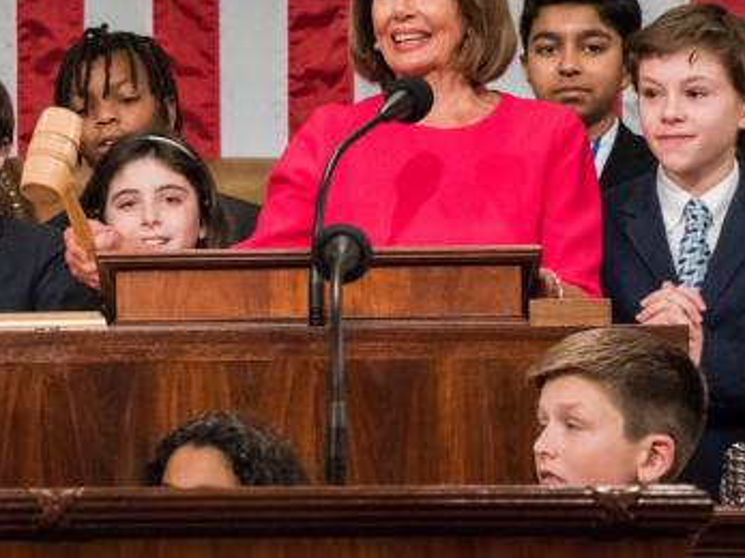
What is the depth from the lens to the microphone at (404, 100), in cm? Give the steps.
Edges: (384, 100), (433, 100)
Physical size across the view ≈ 8.9 cm
Size in the image = 433 - 384 = 49 px
Focal length ≈ 5280 px
Depth = focal length * physical size / size in the image = 5280 * 8.9 / 49 = 959.0 cm
